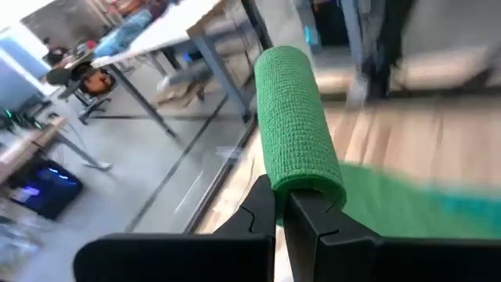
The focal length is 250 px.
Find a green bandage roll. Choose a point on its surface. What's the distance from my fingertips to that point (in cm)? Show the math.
Where the fingertips would meet: at (275, 187), depth ≈ 11.0 cm
Green bandage roll: at (301, 164), depth ≈ 9.4 cm
Ahead = object depth − fingertip depth = 9.4 − 11.0 = -1.6 cm
Right of the fingertips ≈ 0.8 cm
Down from the fingertips ≈ -1.1 cm
Total distance = √(ahead² + right² + down²) = √((-1.6)² + 0.8² + (-1.1)²) = 2.1 cm
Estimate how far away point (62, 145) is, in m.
3.162
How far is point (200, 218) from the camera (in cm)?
68.6
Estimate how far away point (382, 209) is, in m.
0.495
